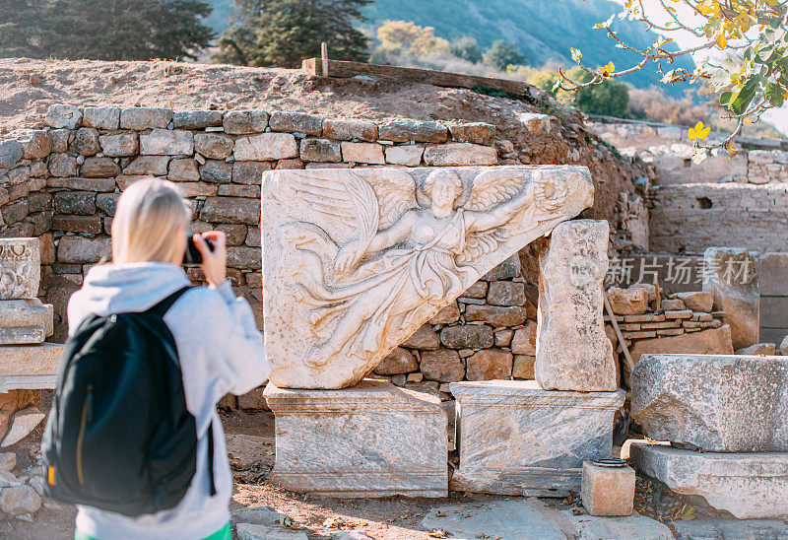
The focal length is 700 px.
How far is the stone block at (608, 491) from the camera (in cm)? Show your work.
Opposite edges: (608, 459), (608, 516)
Real size ≈ 29.2 cm
Apparent size = 516 - 459 = 57 px
Depth = focal length · real size / apparent size = 700 · 29.2 / 57 = 358.6 cm
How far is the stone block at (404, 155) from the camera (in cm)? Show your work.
Opposite edges: (385, 152), (423, 152)
Real size ≈ 34.1 cm
Apparent size = 423 - 385 = 38 px
Depth = focal length · real size / apparent size = 700 · 34.1 / 38 = 628.2 cm
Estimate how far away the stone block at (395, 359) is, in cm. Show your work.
Opposite edges: (374, 368), (418, 368)
Real size ≈ 38.3 cm
Apparent size = 418 - 374 = 44 px
Depth = focal length · real size / apparent size = 700 · 38.3 / 44 = 609.3 cm
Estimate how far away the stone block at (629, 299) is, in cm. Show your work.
Opposite edges: (608, 300), (647, 300)
Real size ≈ 36.5 cm
Apparent size = 647 - 608 = 39 px
Depth = focal length · real size / apparent size = 700 · 36.5 / 39 = 655.1 cm
